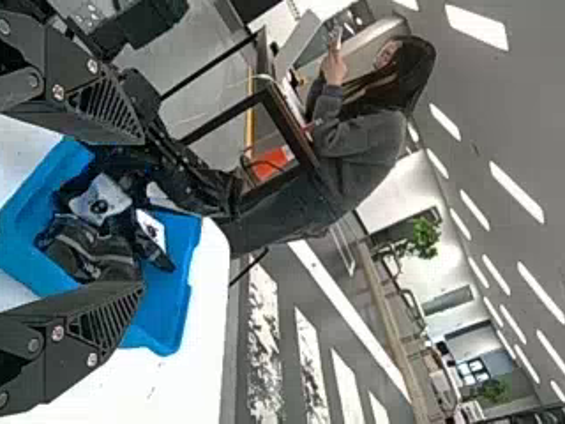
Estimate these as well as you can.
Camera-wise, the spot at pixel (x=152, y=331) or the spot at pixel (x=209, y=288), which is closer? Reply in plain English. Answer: Between the spot at pixel (x=209, y=288) and the spot at pixel (x=152, y=331), the nearer to the camera turns out to be the spot at pixel (x=152, y=331).
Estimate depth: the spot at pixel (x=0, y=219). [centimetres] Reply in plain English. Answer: The distance from the camera to the spot at pixel (x=0, y=219) is 31.6 cm.
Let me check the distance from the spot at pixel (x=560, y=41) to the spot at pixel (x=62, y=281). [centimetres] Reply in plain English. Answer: The vector from the spot at pixel (x=560, y=41) to the spot at pixel (x=62, y=281) has a length of 355.8 cm.
